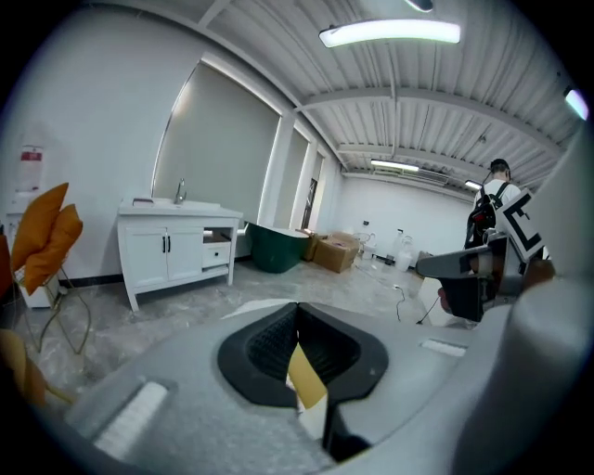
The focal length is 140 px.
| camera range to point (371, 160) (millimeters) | 2887 |
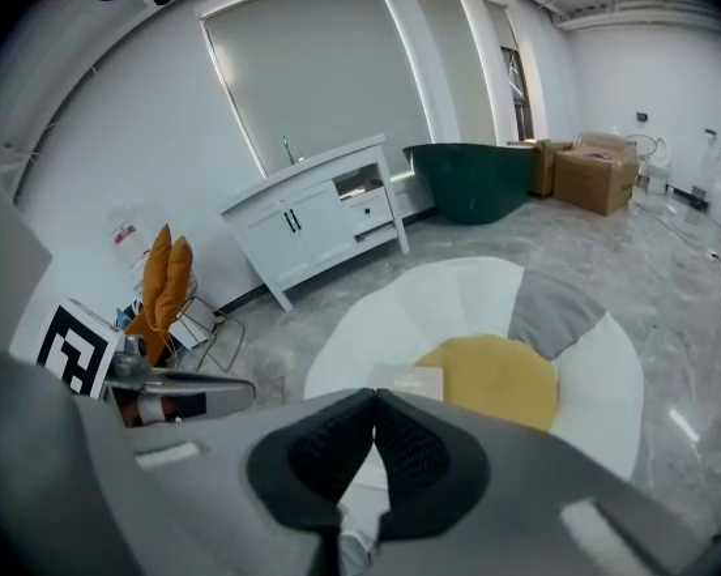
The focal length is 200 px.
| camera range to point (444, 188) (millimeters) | 1251 |
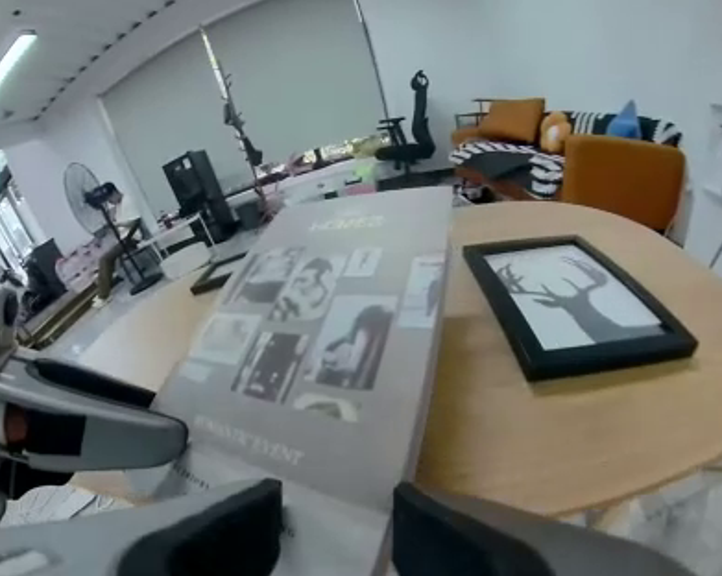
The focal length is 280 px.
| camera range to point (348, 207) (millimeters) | 198 |
